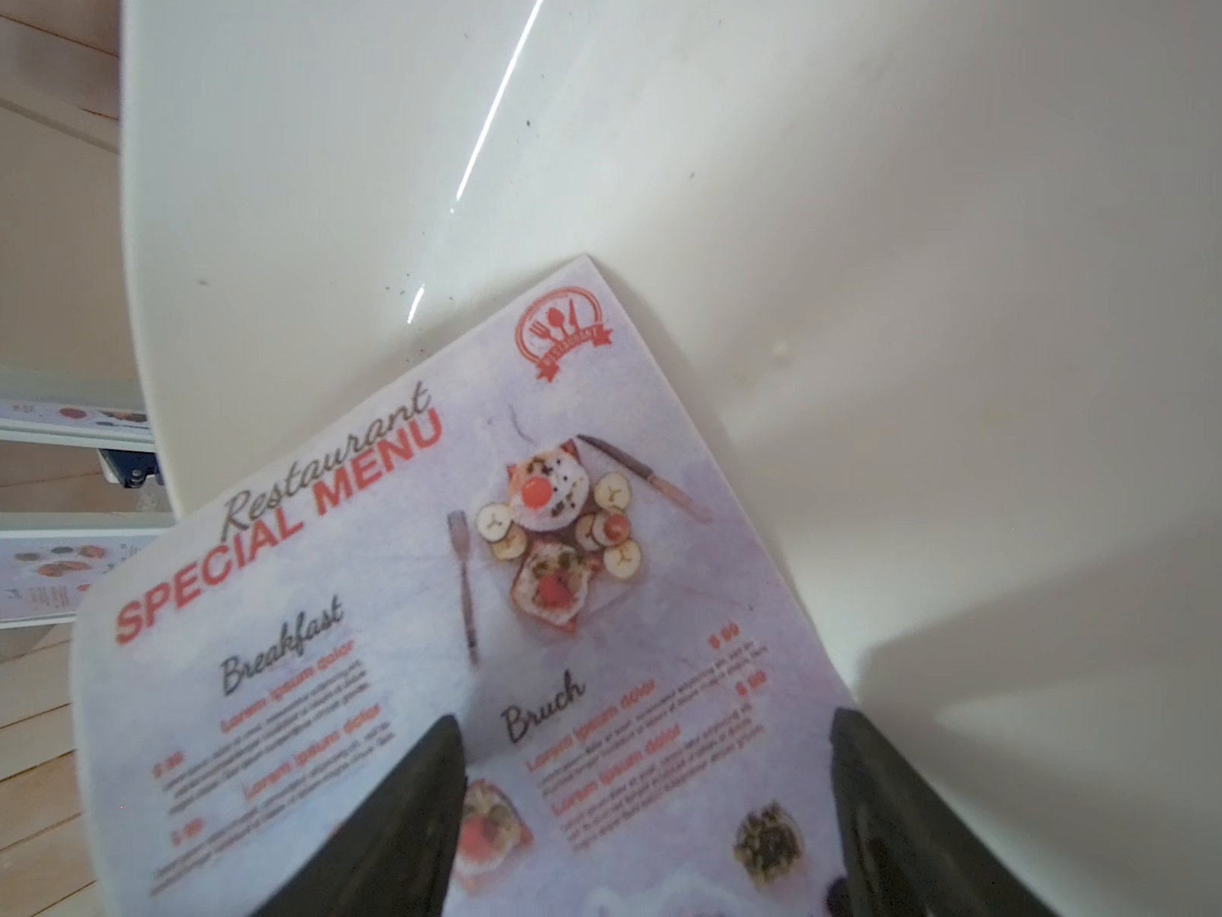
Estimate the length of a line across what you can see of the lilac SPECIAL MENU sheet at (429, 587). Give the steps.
Actual span ~ 15.3 cm
Edge pixels: (92, 587), (786, 587)
Span in pixels = 786 - 92 = 694 px
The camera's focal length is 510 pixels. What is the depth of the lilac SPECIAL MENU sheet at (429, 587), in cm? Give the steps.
Depth = focal length * actual span / span in pixels = 510 * 15.3 / 694 = 11.2 cm
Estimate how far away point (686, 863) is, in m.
0.09
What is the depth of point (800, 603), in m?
0.10
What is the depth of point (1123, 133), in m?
0.06
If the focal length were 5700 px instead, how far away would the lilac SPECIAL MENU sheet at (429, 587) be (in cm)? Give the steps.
Depth = focal length * actual span / span in pixels = 5700 * 15.3 / 694 = 125.7 cm
